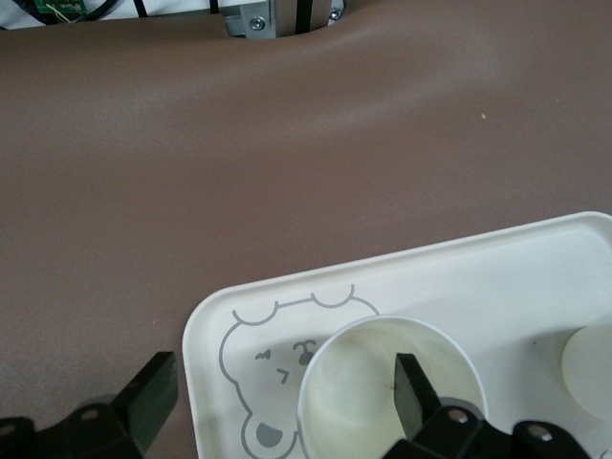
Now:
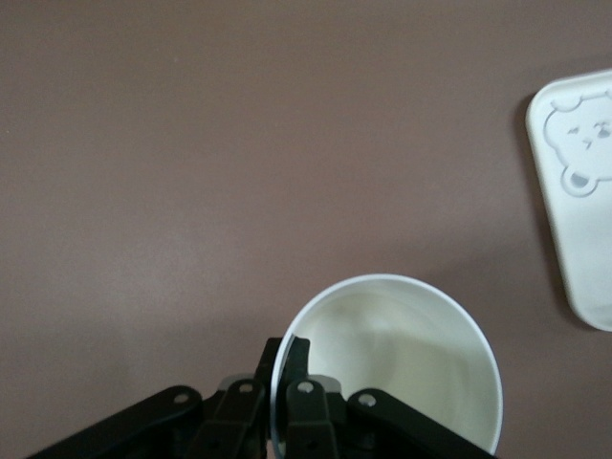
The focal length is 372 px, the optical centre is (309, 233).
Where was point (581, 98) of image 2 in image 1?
[277, 303]
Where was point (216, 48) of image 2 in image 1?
out of view
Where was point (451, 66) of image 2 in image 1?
[99, 254]
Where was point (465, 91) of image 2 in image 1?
[114, 292]
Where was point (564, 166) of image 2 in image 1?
[248, 412]
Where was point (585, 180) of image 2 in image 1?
[278, 432]
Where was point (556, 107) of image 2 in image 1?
[240, 318]
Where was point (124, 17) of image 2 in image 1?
out of view
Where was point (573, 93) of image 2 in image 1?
[265, 297]
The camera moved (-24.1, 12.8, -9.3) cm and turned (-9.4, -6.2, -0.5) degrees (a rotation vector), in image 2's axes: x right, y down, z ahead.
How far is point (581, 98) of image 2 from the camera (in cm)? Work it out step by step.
Match in image 1: (277, 303)
Lens distortion: small
Without the rotation = (277, 303) rotated by (9.4, 6.2, 0.5) degrees = (317, 241)
Parallax in x = 317 - 581 = -264 px
Pixels from centre = 317 - 309 = 8 px
Depth = (focal length * move right - pixels from centre * move ahead) / parallax = (372 * (-24.1) - 8 * (-9.3)) / (-264) = (-8965.2 - (-74.4)) / (-264) = -8890.8 / (-264) = 33.7 cm
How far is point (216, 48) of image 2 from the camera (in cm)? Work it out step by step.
Match in image 1: out of view, so can't triangulate
Depth ≈ 35.0 cm
